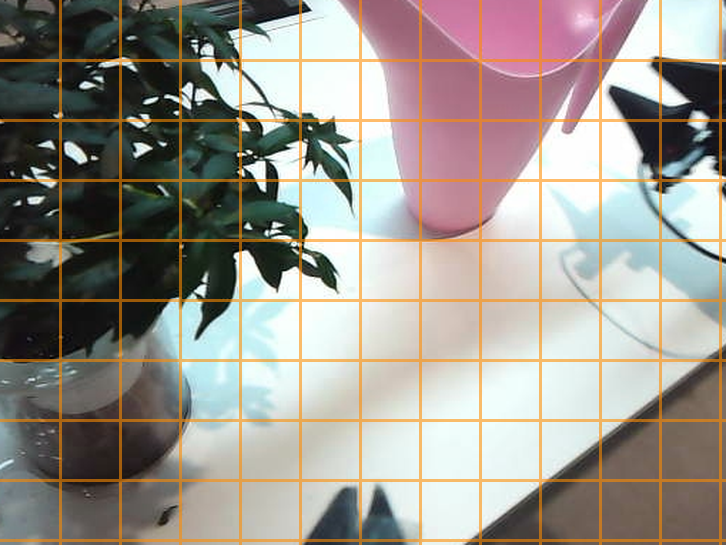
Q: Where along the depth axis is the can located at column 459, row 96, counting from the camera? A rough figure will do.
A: 436 mm
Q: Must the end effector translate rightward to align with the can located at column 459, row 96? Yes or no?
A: Yes
